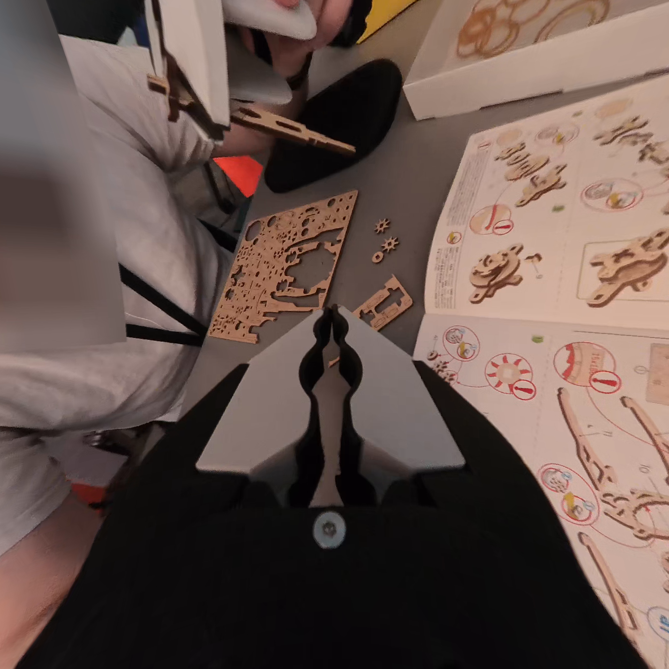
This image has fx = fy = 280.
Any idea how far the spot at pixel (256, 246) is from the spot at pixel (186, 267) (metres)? About 0.096 m, straight-line.
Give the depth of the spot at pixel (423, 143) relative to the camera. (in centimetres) 24.6 cm, roughly.
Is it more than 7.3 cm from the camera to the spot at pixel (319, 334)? yes
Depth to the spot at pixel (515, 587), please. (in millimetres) 43 mm.
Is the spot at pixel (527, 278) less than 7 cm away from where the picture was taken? no
